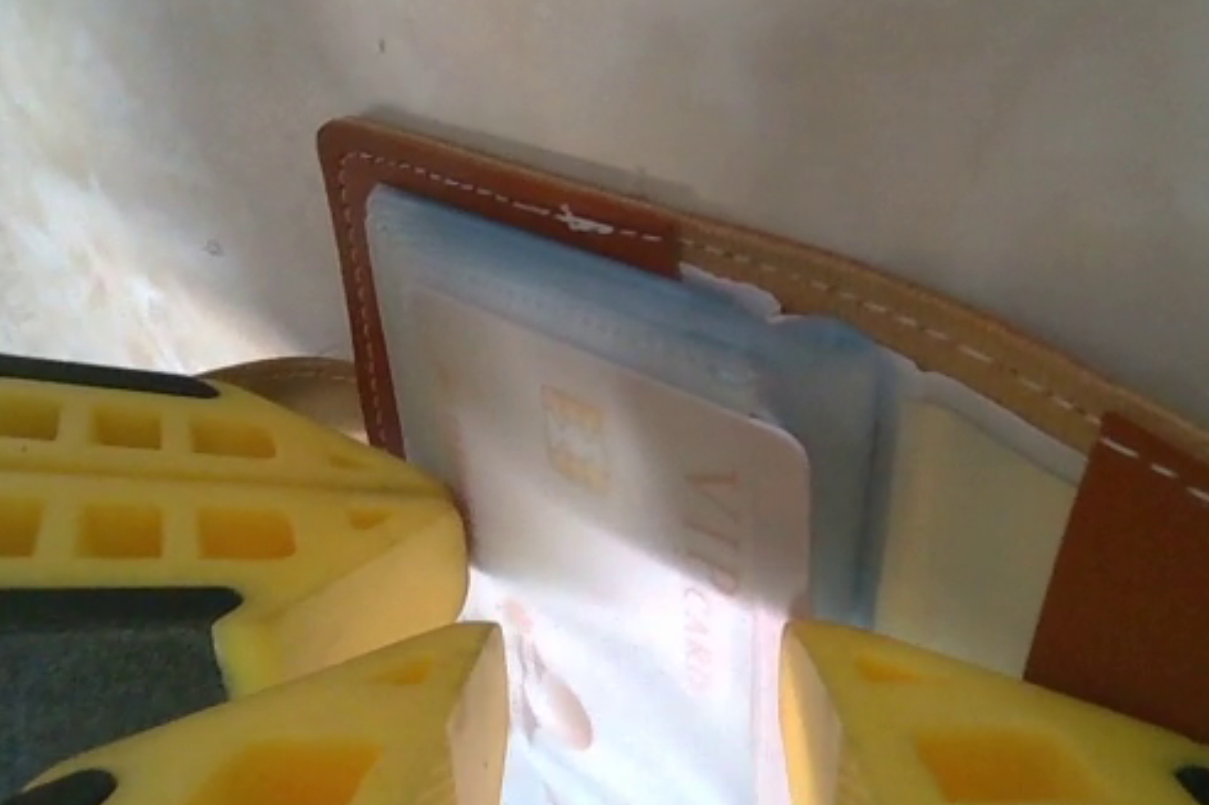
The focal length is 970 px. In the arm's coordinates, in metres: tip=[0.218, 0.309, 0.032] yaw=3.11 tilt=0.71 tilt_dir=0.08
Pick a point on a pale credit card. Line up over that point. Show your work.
Pale credit card: at (666, 562)
Going straight down, the gripper lands at: (704, 610)
Error right in the picture ~ -0.005 m
Error up in the picture ~ 0.004 m
Picture right, in the arm's axes = (cos(yaw), sin(yaw)) = (cos(3.11), sin(3.11)) = (-1.000, 0.032)
Picture up, in the arm's axes = (-sin(yaw), cos(yaw)) = (-0.032, -1.000)
Move = error right * picture right + error up * picture up = -0.005 * (-1.000, 0.032) + 0.004 * (-0.032, -1.000) = (0.005, -0.004) m
Target = tip + move = (0.218, 0.309) + (0.005, -0.004) = (0.223, 0.305) m
Distance to move = sqrt(0.005**2 + (-0.004)**2) = 0.006 m
Lined up before moving (within 0.02 m)? 0.006 < 0.02, so yes
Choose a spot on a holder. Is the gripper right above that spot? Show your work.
Holder: at (1158, 562)
Going straight down, the gripper lands at: (704, 610)
Error right in the picture ~ 0.036 m
Error up in the picture ~ 0.025 m
Picture right, in the arm's axes = (cos(yaw), sin(yaw)) = (cos(3.11), sin(3.11)) = (-1.000, 0.032)
Picture up, in the arm's axes = (-sin(yaw), cos(yaw)) = (-0.032, -1.000)
Move = error right * picture right + error up * picture up = 0.036 * (-1.000, 0.032) + 0.025 * (-0.032, -1.000) = (-0.037, -0.024) m
Target = tip + move = (0.218, 0.309) + (-0.037, -0.024) = (0.181, 0.285) m
Distance to move = sqrt((-0.037)**2 + (-0.024)**2) = 0.044 m
Lined up (within 0.02 m)? 0.044 >= 0.02, so no
